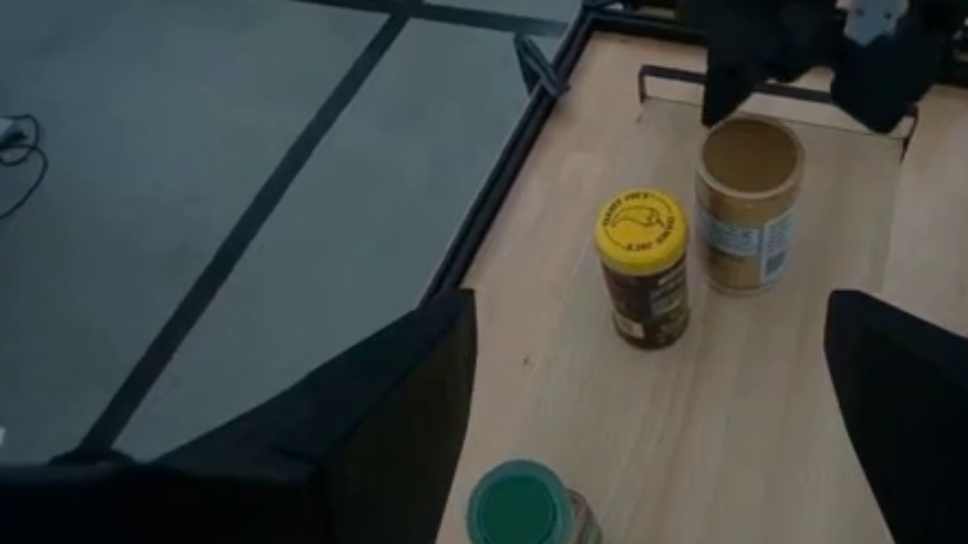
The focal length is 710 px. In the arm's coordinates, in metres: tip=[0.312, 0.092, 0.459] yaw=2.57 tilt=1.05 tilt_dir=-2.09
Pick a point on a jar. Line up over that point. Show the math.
Jar: pixel (534, 531)
Going straight down, the gripper lands: below the image
Gap right in the image ≈ -0.057 m
Gap up in the image ≈ 0.028 m
Image right, in the arm's axes = (cos(yaw), sin(yaw)) = (cos(2.57), sin(2.57)) = (-0.841, 0.541)
Image up, in the arm's axes = (-sin(yaw), cos(yaw)) = (-0.541, -0.841)
Move = gap right * image right + gap up * image up = -0.057 * (-0.841, 0.541) + 0.028 * (-0.541, -0.841) = (0.033, -0.054) m
New position = tip + move = (0.312, 0.092) + (0.033, -0.054) = (0.345, 0.038) m
Distance to move = sqrt(0.033^2 + (-0.054)^2) = 0.063 m
Lined up already (within 0.02 m)? 0.063 >= 0.02, so no
